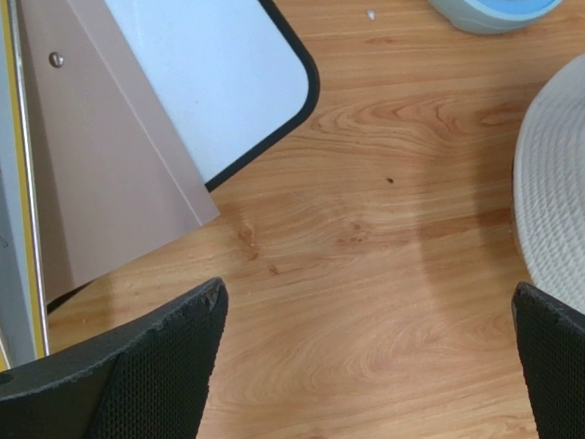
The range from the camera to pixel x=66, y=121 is 28.4 cm.
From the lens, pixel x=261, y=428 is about 38.8 cm away.
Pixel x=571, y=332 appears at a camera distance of 9.5 cm.
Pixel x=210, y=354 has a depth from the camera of 14.0 cm.
